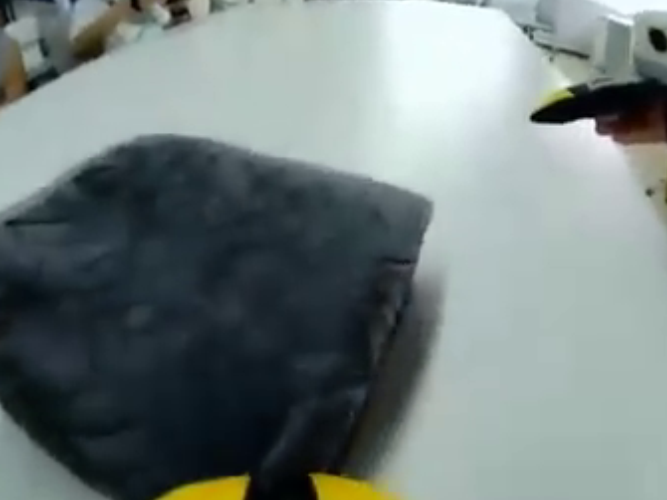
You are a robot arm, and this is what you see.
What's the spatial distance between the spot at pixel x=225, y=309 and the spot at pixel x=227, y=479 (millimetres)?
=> 66 mm
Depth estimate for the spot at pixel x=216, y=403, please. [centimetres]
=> 13 cm
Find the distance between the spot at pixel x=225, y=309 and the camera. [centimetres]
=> 15 cm
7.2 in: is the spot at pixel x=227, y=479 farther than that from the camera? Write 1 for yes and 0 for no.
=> 0
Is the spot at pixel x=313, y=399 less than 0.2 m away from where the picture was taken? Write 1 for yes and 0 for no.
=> 1
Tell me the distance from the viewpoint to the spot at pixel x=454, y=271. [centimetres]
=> 24 cm
